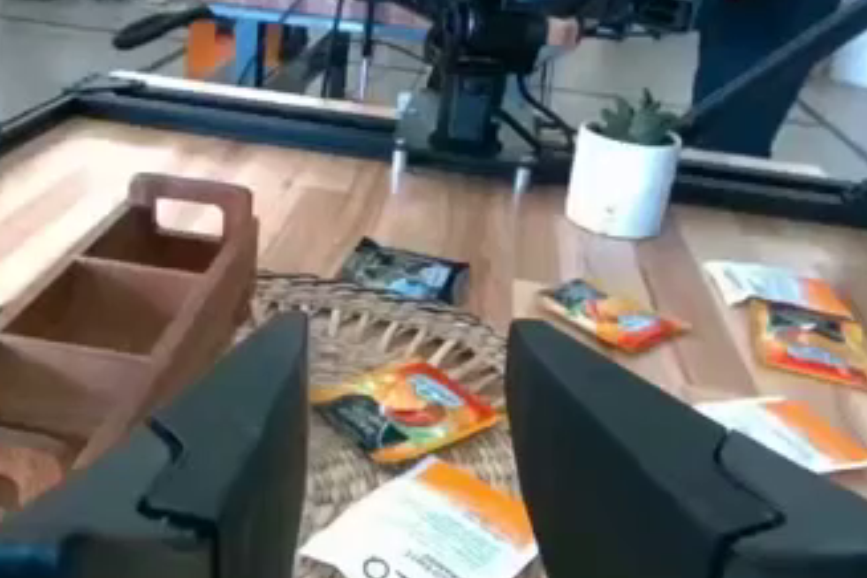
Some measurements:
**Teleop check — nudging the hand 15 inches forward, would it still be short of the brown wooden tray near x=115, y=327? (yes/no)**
No

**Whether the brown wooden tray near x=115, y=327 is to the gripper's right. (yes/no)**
No

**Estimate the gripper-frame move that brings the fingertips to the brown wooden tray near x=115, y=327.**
Left by 4.8 inches, down by 5.4 inches, forward by 10.7 inches

